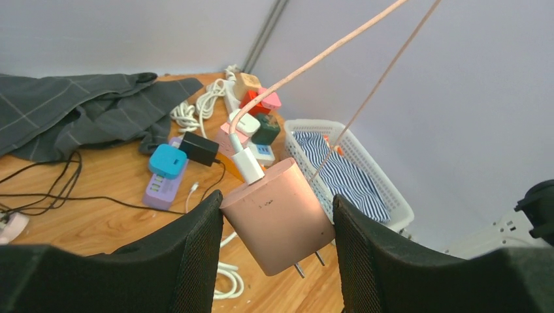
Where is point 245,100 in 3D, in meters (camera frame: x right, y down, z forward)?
(-0.097, -0.158, 0.748)

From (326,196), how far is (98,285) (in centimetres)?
58.2

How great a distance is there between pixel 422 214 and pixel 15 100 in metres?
0.944

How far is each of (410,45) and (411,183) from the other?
1.220 feet

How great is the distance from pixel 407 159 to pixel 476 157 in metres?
0.161

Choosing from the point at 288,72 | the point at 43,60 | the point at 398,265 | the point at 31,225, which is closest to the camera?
the point at 398,265

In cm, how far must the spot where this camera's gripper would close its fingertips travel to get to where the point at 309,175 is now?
51.0

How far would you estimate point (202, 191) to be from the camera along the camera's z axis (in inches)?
22.46

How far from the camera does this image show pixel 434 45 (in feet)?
2.223

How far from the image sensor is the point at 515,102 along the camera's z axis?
0.621 metres

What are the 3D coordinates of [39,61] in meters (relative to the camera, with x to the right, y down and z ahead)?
(-0.460, -0.186, 0.528)

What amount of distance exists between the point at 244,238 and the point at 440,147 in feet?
2.453

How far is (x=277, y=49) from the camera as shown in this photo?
3.042 ft

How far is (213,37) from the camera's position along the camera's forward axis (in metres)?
0.795

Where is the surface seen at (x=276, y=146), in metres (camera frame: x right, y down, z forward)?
(-0.017, -0.037, 0.791)

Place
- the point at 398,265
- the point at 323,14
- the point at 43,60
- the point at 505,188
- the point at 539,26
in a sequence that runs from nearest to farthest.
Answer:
the point at 398,265 → the point at 43,60 → the point at 539,26 → the point at 505,188 → the point at 323,14

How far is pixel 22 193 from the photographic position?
0.405 m

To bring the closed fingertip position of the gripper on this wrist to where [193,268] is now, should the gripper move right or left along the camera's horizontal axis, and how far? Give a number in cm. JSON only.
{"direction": "left", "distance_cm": 2.6}

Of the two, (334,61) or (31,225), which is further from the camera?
(334,61)

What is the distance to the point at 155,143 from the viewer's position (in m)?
0.555

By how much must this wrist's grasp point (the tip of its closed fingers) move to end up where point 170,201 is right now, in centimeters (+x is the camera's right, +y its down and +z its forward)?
(-19.2, 5.5, 33.8)

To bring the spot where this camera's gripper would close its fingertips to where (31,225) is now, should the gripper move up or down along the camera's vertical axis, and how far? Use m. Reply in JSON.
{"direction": "down", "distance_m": 0.074}

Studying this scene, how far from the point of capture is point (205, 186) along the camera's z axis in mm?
582

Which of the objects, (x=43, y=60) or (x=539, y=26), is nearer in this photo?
(x=43, y=60)

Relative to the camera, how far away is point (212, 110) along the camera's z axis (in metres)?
0.723

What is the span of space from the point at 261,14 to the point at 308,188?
2.837ft

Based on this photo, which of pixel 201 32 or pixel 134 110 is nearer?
pixel 134 110
